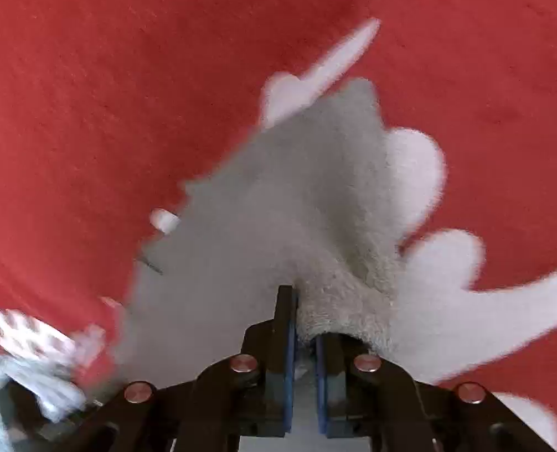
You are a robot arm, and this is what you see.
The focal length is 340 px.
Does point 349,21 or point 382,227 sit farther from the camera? Point 349,21.
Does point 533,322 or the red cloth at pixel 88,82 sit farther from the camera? The red cloth at pixel 88,82.
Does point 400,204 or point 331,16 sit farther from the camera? Point 331,16.
